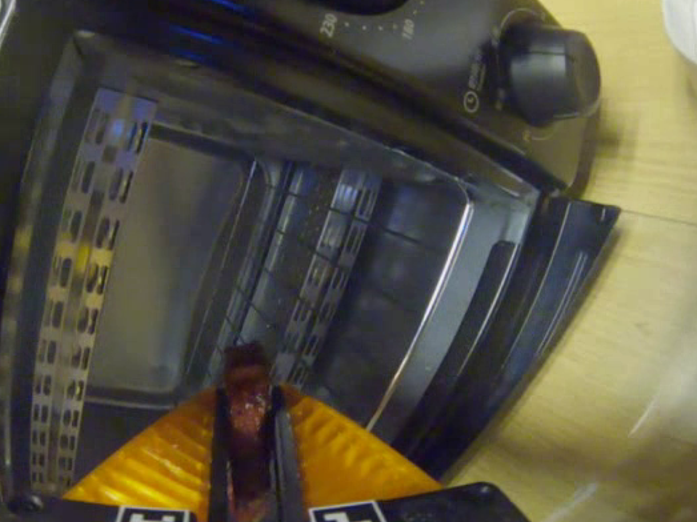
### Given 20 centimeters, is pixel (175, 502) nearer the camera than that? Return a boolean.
True

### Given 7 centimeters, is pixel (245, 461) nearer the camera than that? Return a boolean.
False

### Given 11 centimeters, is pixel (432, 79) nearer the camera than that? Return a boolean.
True

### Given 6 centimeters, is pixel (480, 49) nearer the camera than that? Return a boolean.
False

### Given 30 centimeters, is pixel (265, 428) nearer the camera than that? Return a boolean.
True

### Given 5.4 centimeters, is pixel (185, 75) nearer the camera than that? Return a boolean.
False

